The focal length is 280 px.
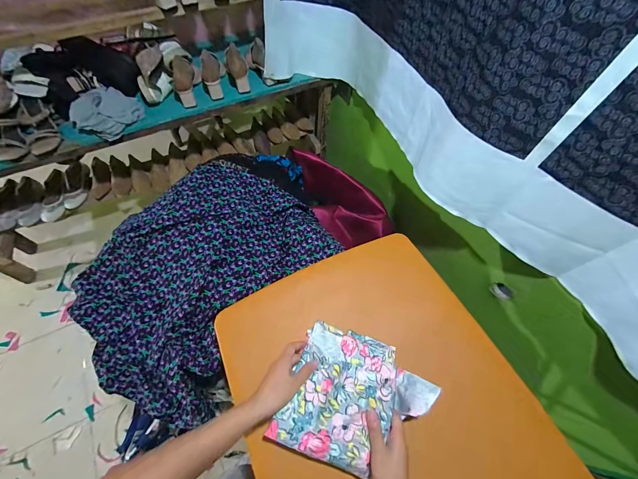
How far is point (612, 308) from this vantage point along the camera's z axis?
0.62 meters

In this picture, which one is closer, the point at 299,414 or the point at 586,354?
the point at 299,414

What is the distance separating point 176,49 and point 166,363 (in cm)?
106.0

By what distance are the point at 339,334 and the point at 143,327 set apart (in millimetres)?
462

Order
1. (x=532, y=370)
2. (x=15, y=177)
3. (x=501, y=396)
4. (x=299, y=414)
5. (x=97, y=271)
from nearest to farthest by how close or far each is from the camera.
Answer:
(x=299, y=414)
(x=501, y=396)
(x=97, y=271)
(x=532, y=370)
(x=15, y=177)

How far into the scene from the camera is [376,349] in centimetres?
47.1

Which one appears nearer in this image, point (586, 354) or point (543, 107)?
point (543, 107)

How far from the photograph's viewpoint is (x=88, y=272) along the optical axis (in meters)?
0.70

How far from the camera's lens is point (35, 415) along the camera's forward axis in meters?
1.09

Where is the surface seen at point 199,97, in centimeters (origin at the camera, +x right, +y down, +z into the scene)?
(-44.1, -52.4, 101.5)

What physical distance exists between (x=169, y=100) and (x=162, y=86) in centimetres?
5.0

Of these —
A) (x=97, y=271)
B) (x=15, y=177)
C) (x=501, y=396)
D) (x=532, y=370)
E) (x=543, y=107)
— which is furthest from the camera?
(x=15, y=177)

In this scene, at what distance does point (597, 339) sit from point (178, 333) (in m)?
1.01

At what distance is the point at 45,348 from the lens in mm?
1210

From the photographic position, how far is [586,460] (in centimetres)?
83.4

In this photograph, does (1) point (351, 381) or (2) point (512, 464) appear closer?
(1) point (351, 381)

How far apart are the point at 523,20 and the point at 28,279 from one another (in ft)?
6.71

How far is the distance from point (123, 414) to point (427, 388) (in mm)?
1218

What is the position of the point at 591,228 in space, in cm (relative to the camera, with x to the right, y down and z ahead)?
(57.5, -2.3, 58.3)

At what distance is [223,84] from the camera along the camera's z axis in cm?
107.7

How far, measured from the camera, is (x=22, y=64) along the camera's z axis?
3.066 ft

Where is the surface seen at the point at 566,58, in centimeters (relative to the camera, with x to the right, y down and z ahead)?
(41.1, -30.1, 45.7)

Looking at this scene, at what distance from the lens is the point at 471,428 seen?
59.8cm
